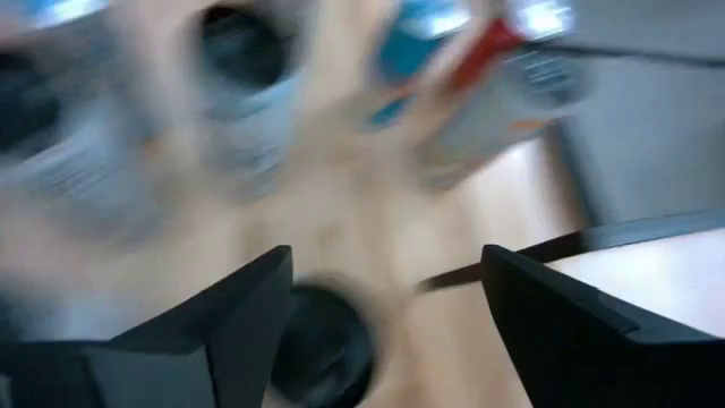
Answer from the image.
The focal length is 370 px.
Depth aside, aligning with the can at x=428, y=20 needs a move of 3.6 cm to the right and 8.2 cm up.
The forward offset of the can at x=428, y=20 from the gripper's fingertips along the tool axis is 18.3 cm.
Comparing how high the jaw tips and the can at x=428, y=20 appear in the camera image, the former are lower.
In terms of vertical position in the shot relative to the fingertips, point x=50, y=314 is further down.
